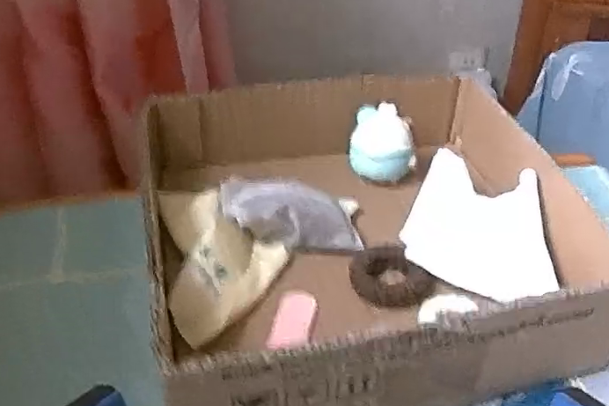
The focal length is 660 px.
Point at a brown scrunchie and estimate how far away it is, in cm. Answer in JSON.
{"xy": [387, 279], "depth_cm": 39.1}
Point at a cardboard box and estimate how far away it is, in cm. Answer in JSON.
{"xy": [372, 371], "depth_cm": 29.5}
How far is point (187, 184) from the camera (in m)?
0.46
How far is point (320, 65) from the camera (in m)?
1.20
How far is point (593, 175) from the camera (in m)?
0.54
